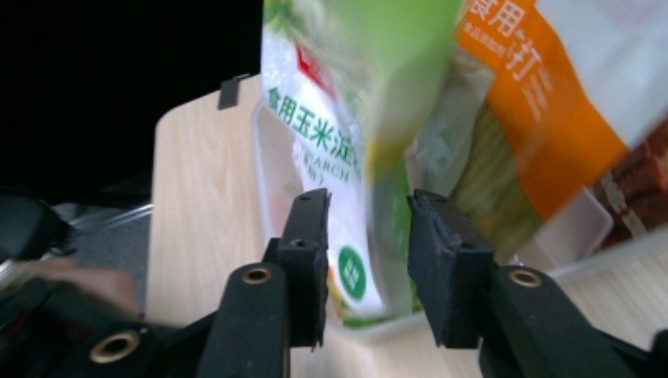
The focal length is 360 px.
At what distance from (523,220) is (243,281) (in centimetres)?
10.6

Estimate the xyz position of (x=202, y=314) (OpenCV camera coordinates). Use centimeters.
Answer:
(-9.2, 8.8, 25.0)

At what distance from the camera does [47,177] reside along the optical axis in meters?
1.00

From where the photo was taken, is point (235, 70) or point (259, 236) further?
point (235, 70)

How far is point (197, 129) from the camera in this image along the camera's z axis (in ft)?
1.21

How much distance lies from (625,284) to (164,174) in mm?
362

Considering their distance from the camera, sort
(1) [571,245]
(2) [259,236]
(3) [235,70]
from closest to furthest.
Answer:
(1) [571,245]
(2) [259,236]
(3) [235,70]

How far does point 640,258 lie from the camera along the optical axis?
20.1cm

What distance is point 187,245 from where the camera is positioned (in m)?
0.29

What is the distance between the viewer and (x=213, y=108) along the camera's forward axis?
38.3 centimetres

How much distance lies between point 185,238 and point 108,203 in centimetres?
112.3

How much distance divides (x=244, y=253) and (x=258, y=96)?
17.9 cm

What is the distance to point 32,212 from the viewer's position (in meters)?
0.28

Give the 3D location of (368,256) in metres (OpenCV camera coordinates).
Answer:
(0.014, 0.028, 0.150)

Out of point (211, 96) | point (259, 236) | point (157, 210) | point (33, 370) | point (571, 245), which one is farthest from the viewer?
point (211, 96)

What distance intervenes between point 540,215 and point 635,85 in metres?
0.05

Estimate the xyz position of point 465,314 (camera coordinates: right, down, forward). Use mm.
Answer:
(28, 26, 75)

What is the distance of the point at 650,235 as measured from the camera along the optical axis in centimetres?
15.2

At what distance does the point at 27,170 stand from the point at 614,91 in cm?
125.9

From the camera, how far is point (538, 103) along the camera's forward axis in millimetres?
130

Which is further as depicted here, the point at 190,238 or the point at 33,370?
the point at 190,238

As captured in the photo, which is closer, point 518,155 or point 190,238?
point 518,155

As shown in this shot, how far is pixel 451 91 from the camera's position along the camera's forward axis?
0.17 meters
